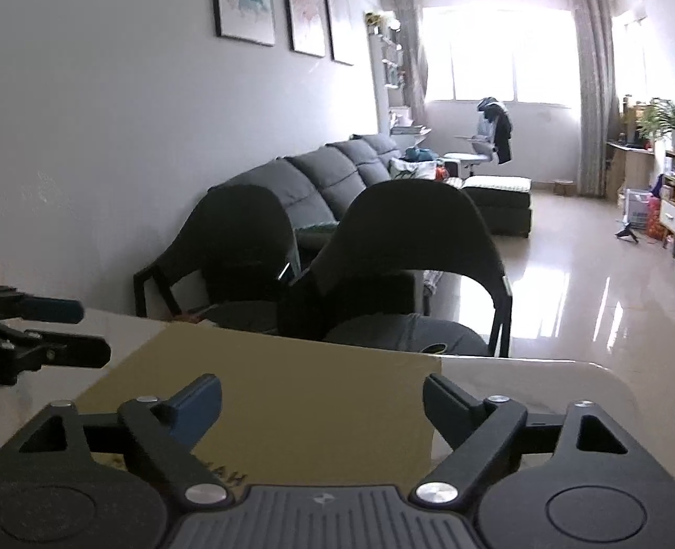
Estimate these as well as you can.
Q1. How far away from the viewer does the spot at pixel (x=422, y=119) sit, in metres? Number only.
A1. 4.191

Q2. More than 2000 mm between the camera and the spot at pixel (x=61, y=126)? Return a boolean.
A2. False

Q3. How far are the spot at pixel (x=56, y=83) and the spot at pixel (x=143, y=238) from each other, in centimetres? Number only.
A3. 56.9

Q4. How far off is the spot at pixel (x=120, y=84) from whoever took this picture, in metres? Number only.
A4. 0.966

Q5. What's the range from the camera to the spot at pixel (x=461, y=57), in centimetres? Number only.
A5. 377.6

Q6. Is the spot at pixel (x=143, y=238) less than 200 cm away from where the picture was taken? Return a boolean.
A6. True

